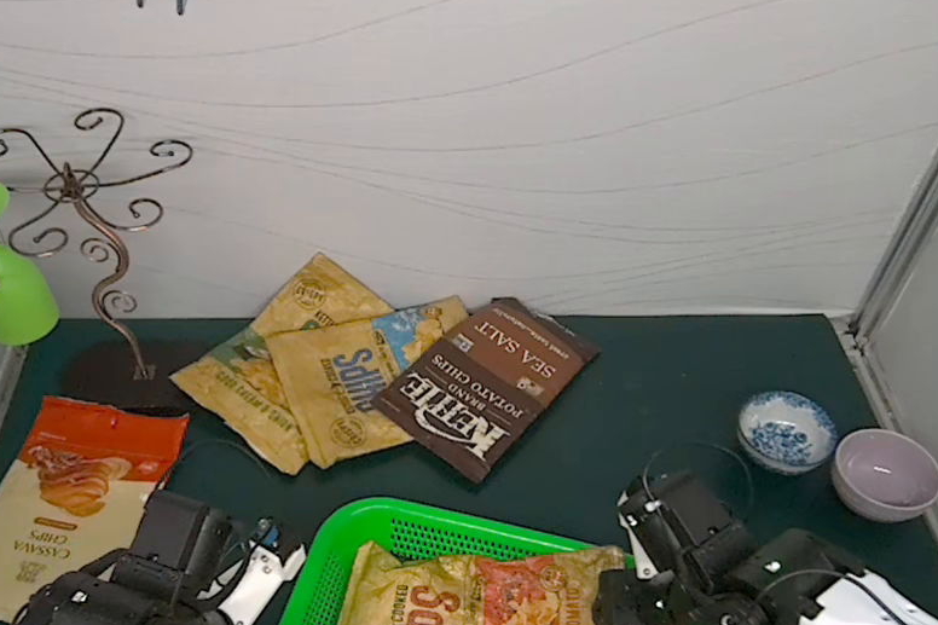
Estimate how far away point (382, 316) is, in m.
1.238
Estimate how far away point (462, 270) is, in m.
1.226
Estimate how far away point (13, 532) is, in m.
1.016
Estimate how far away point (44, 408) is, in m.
1.128
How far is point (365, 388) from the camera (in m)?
1.156
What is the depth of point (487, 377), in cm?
115.5
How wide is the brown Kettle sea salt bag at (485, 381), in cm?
26.9
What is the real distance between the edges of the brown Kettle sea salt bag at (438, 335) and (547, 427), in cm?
19.3
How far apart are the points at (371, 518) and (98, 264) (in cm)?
42.6
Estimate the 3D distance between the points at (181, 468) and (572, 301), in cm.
58.1
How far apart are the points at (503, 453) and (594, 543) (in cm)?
21.1
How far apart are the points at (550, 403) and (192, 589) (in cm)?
62.0
